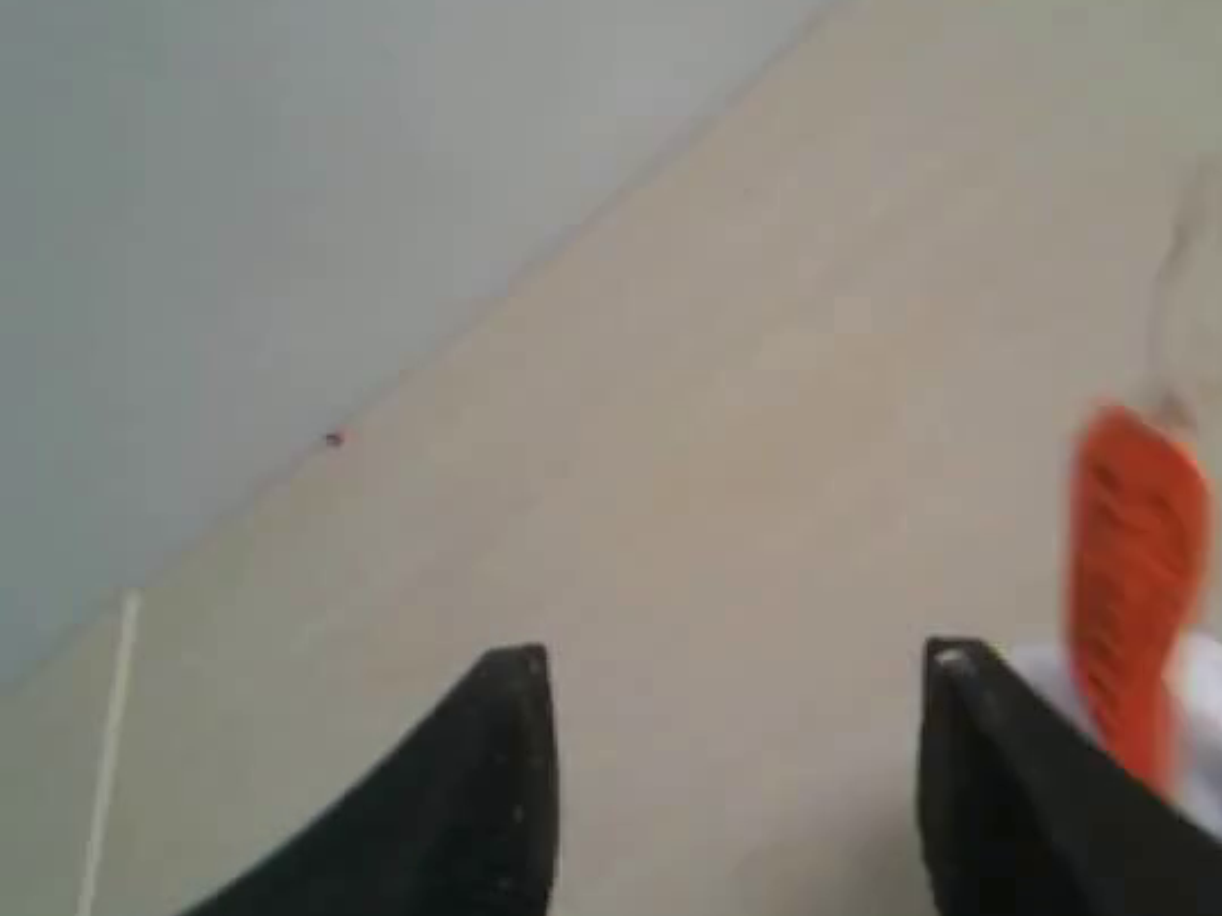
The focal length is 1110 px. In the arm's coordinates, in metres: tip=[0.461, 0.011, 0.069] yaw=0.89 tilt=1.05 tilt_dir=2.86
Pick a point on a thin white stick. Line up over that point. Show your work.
Thin white stick: at (132, 597)
Going straight down, the gripper lands at: (1066, 884)
Error right in the picture ~ -0.359 m
Error up in the picture ~ 0.147 m
Picture right, in the arm's axes = (cos(yaw), sin(yaw)) = (cos(0.89), sin(0.89)) = (0.629, 0.777)
Picture up, in the arm's axes = (-sin(yaw), cos(yaw)) = (-0.777, 0.629)
Move = error right * picture right + error up * picture up = -0.359 * (0.629, 0.777) + 0.147 * (-0.777, 0.629) = (-0.340, -0.186) m
Goal = tip + move = (0.461, 0.011) + (-0.340, -0.186) = (0.121, -0.175) m
Length of the move = sqrt((-0.340)**2 + (-0.186)**2) = 0.388 m
Lined up before the move (within 0.02 m)? 0.388 >= 0.02, so no
